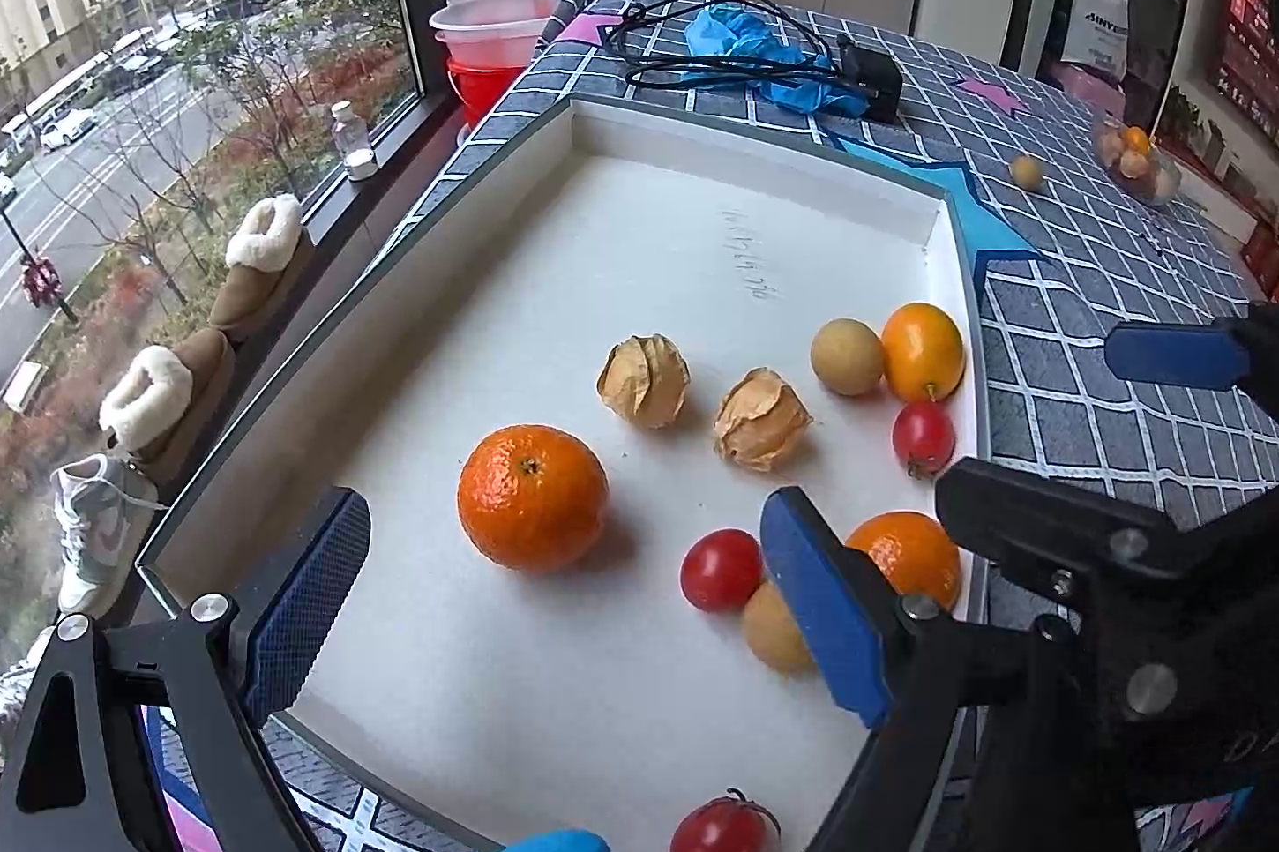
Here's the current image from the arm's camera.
<question>Which way does the mandarin at pixel x=534, y=498 slide in the picture if it's pulled away from the orange kumquat at pixel x=923, y=351, right or left?</question>
<answer>left</answer>
<question>Does the orange kumquat at pixel x=923, y=351 sit sideways between the mandarin at pixel x=534, y=498 and the image's right edge?</question>
<answer>yes</answer>
